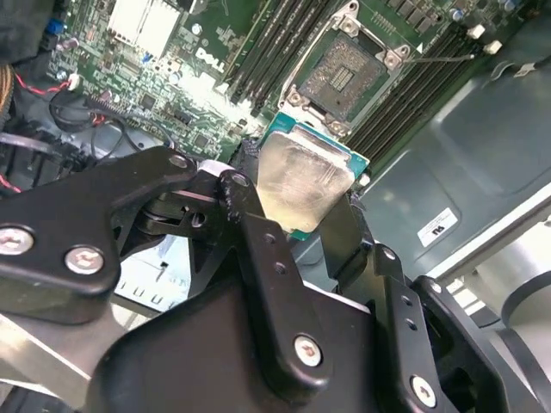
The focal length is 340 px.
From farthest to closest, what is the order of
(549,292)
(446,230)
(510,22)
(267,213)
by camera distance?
(549,292) → (510,22) → (446,230) → (267,213)

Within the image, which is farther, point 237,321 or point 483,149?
point 483,149

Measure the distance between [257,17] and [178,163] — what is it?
0.695 ft

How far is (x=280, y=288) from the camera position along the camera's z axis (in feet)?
0.239

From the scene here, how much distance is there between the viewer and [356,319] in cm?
8.6

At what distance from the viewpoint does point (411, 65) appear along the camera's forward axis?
285mm

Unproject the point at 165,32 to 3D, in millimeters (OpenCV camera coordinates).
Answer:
(-85, -136, 267)

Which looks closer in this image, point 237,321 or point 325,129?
point 237,321

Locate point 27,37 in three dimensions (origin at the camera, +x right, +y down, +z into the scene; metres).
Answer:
(-0.174, -0.118, 0.238)

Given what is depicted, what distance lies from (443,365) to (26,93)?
34.4 cm

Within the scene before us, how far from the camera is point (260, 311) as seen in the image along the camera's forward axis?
6.7 cm

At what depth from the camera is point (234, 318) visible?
0.226ft

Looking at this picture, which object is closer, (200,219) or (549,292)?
(200,219)

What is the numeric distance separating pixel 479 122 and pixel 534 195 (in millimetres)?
102

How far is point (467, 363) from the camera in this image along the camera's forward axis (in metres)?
0.091

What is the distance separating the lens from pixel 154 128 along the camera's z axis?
0.322m

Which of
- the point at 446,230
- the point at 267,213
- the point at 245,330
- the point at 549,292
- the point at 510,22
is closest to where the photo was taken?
the point at 245,330

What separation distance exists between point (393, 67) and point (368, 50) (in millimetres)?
26

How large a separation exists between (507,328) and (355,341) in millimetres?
355

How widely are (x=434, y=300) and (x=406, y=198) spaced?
0.197m

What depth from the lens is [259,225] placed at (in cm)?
9.1

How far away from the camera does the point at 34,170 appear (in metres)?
0.266

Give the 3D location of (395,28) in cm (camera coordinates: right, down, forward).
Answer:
(9.7, -14.0, 26.9)
